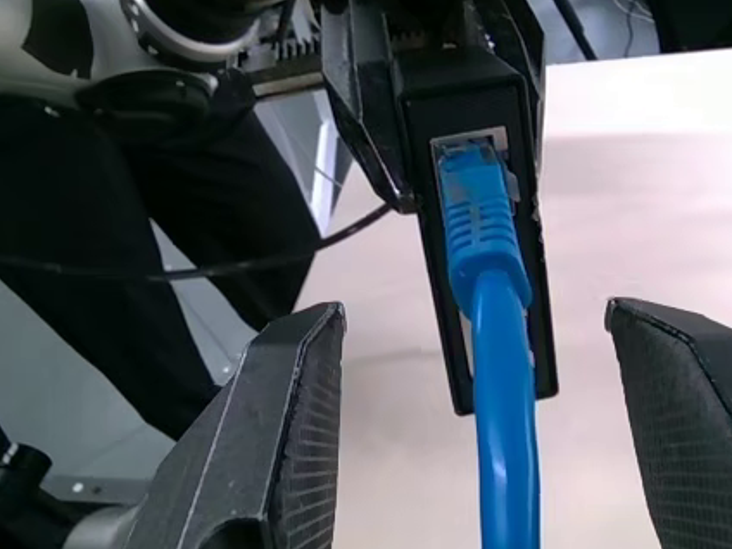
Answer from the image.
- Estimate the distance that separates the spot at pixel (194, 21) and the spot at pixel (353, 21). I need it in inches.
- Estimated: 6.6in.
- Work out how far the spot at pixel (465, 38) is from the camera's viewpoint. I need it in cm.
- 15.9cm from the camera.
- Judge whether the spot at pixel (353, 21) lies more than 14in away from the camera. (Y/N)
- N
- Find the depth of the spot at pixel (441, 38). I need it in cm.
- Depth: 16.4cm.
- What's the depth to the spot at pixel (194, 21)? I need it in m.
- Looks like 0.301m.
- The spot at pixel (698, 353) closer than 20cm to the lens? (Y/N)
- Y
